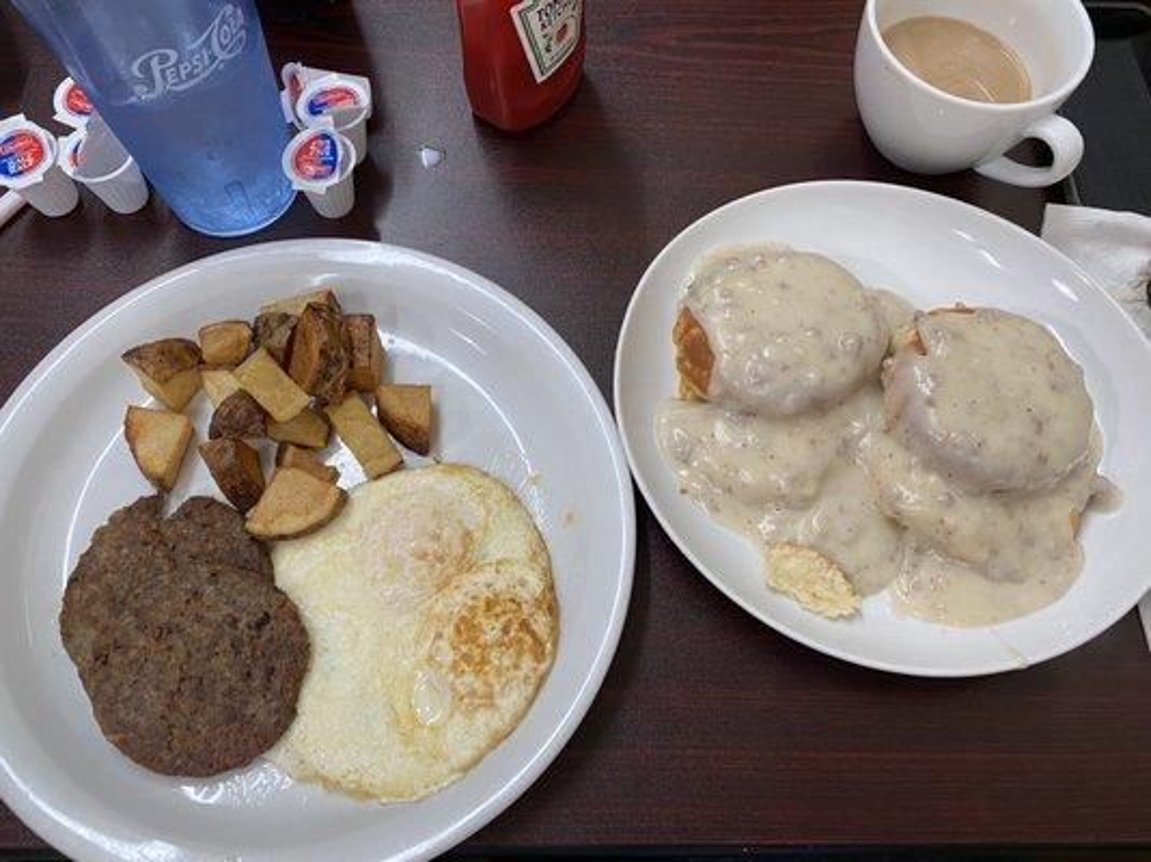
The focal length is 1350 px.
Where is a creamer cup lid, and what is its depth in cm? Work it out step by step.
Pixel: (330, 98)
Edge pixels: (296, 104), (369, 93)
Apparent span = sqrt((369 - 296)^2 + (104 - 93)^2) = 74 px
Real span ≈ 3.5 cm
Depth = focal length * real span / apparent span = 1350 * 3.5 / 74 = 63.9 cm
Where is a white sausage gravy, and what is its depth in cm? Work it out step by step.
Pixel: (889, 438)
Edge pixels: (686, 304), (1078, 546)
Apparent span = sqrt((1078 - 686)^2 + (546 - 304)^2) = 461 px
Real span ≈ 18.9 cm
Depth = focal length * real span / apparent span = 1350 * 18.9 / 461 = 55.3 cm
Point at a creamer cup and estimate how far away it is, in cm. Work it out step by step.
Pixel: (104, 167)
Edge pixels: (72, 134), (141, 207)
Apparent span = sqrt((141 - 72)^2 + (207 - 134)^2) = 100 px
Real span ≈ 4.6 cm
Depth = focal length * real span / apparent span = 1350 * 4.6 / 100 = 62.1 cm
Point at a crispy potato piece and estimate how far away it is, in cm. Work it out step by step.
Pixel: (294, 505)
Edge pixels: (244, 524), (343, 490)
Apparent span = sqrt((343 - 244)^2 + (524 - 490)^2) = 105 px
Real span ≈ 4.4 cm
Depth = focal length * real span / apparent span = 1350 * 4.4 / 105 = 56.6 cm
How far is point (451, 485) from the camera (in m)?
0.578
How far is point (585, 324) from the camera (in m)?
0.619
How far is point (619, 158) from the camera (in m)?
0.658
